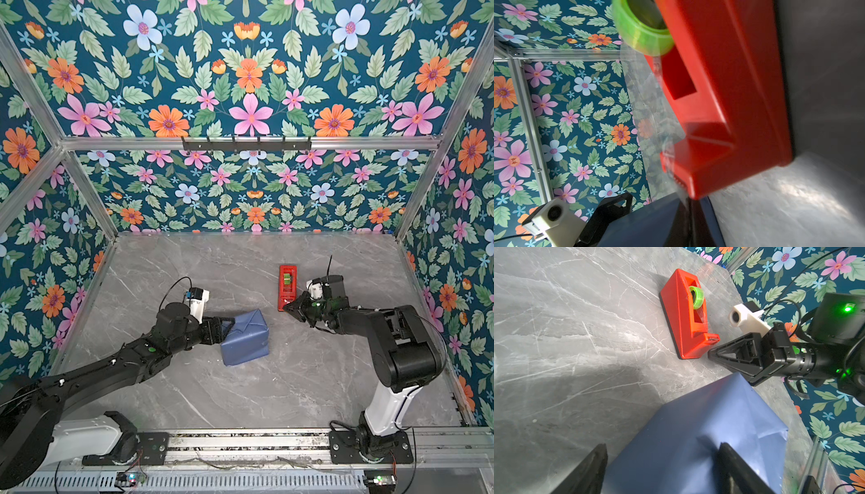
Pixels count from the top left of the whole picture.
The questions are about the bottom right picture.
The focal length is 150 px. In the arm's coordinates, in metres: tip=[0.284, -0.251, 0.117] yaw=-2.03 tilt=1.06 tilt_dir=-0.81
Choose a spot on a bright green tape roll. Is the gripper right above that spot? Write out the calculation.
Bright green tape roll: at (698, 298)
Where the gripper would land: (662, 453)
Error right in the image ≈ 0.099 m
Error up in the image ≈ 0.233 m
Image right, in the arm's axes = (cos(yaw), sin(yaw)) = (cos(-2.03), sin(-2.03)) = (-0.443, -0.896)
Image up, in the arm's axes = (-sin(yaw), cos(yaw)) = (0.896, -0.443)
Move = error right × image right + error up × image up = 0.099 × (-0.443, -0.896) + 0.233 × (0.896, -0.443) = (0.165, -0.192) m
Goal = tip + move = (0.284, -0.251) + (0.165, -0.192) = (0.449, -0.443) m
Length of the move = √(0.165² + (-0.192)²) = 0.253 m
Lined up (within 0.02 m)? 0.253 ≥ 0.02, so no
